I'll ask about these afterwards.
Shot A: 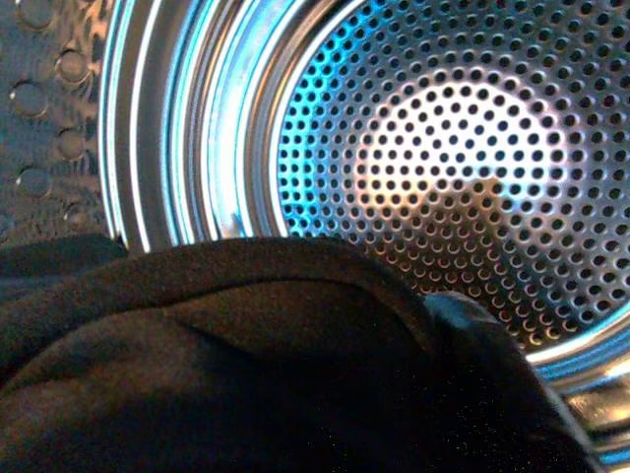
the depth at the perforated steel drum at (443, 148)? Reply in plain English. The perforated steel drum at (443, 148) lies at roughly 0.351 meters from the camera.
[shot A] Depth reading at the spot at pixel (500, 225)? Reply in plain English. Measured from the camera, the spot at pixel (500, 225) is 0.341 meters away.
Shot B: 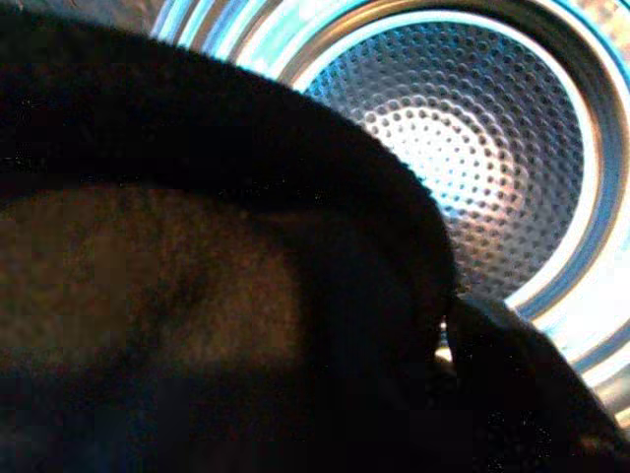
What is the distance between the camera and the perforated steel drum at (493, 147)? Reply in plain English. The camera is separated from the perforated steel drum at (493, 147) by 0.391 meters.
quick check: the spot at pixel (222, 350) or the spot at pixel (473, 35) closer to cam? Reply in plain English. Depth-wise, of the spot at pixel (222, 350) and the spot at pixel (473, 35), the nearer is the spot at pixel (222, 350).
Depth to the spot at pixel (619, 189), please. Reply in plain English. The distance between the lens and the spot at pixel (619, 189) is 0.357 meters.
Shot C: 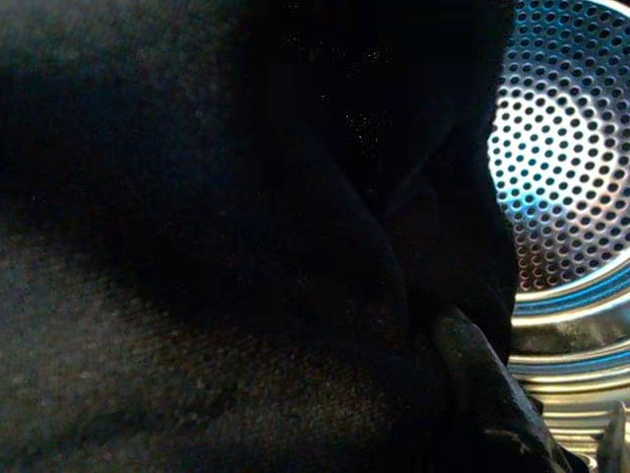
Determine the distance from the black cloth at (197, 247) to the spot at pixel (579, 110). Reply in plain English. The 3D distance between the black cloth at (197, 247) and the spot at pixel (579, 110) comes to 0.456 meters.
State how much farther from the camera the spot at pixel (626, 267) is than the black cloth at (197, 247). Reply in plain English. Along the optical axis, the spot at pixel (626, 267) lies beyond the black cloth at (197, 247) by 0.324 meters.
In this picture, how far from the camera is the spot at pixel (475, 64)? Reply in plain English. The camera sees the spot at pixel (475, 64) at a depth of 0.079 meters.
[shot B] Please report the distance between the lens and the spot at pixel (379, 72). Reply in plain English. Along the camera's viewing axis, the spot at pixel (379, 72) is 0.412 meters out.
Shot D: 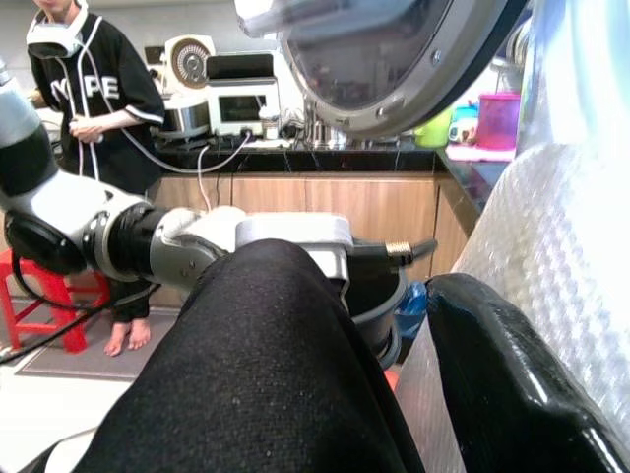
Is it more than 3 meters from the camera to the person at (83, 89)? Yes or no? No
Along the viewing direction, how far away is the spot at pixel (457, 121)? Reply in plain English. The distance between the lens and the spot at pixel (457, 121) is 1.252 meters.
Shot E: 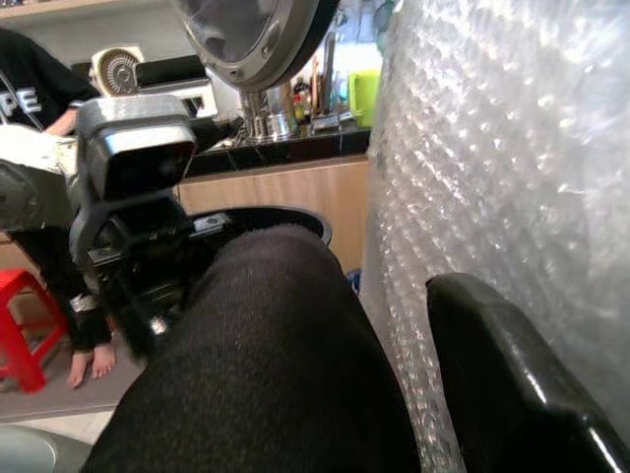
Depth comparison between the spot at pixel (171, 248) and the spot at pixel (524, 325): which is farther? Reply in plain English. For the spot at pixel (171, 248) versus the spot at pixel (524, 325), the deeper object is the spot at pixel (171, 248).
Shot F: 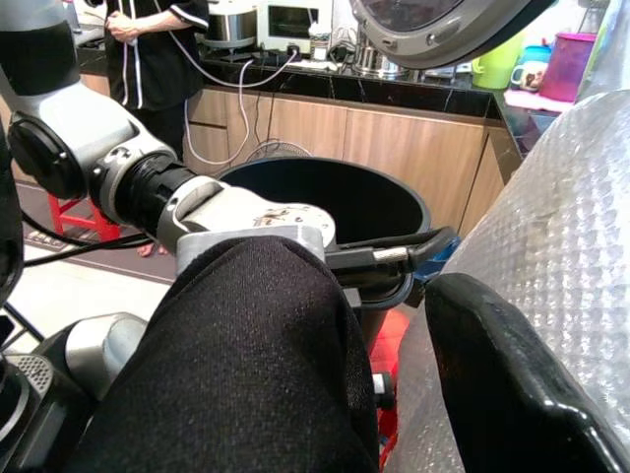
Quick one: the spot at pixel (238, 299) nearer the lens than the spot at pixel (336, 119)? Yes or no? Yes
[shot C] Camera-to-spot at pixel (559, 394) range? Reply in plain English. The spot at pixel (559, 394) lies at roughly 0.383 meters from the camera.
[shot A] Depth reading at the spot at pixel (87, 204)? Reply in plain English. The camera is separated from the spot at pixel (87, 204) by 0.335 meters.
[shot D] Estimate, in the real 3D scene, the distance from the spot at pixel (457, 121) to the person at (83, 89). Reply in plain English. A straight line from the spot at pixel (457, 121) to the person at (83, 89) would be 1.117 meters long.
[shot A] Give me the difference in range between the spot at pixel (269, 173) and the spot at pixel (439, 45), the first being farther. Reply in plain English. Measured from the camera, the spot at pixel (269, 173) sits behind the spot at pixel (439, 45) by 0.068 meters.
